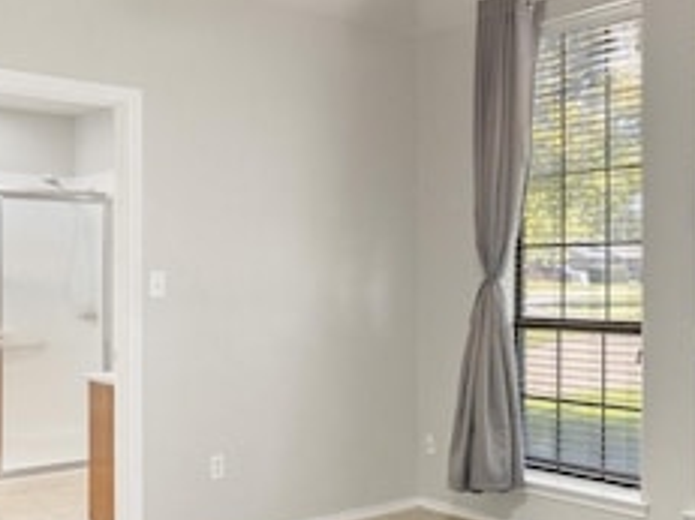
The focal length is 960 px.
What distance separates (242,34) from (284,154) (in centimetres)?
61

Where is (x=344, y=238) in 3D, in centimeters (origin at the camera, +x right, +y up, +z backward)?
(1, 11, -517)

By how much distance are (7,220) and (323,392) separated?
9.01 ft

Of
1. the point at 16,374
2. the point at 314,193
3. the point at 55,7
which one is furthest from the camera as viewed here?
the point at 16,374

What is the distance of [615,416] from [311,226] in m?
1.83

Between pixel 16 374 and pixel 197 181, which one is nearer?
pixel 197 181

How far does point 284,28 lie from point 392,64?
0.70 metres

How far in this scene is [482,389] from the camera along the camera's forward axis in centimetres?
468

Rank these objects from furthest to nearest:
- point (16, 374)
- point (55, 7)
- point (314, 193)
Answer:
1. point (16, 374)
2. point (314, 193)
3. point (55, 7)

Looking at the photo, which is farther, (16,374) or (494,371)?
(16,374)

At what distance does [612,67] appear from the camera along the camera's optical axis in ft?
14.5

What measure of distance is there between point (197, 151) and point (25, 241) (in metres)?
2.47

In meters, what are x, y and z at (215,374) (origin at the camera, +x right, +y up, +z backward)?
(-0.61, -0.55, -4.70)

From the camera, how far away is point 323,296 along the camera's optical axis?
200 inches

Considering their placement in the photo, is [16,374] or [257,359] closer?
[257,359]

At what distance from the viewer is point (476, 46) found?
4.87 meters

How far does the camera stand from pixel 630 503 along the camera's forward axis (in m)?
4.16

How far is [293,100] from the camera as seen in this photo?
4.98m

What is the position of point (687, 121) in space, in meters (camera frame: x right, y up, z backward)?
(1.47, 0.59, -3.95)

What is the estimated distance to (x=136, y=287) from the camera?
4457 mm

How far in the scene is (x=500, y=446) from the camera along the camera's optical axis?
15.2ft

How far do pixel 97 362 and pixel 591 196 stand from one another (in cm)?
391

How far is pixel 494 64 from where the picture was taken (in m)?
4.73
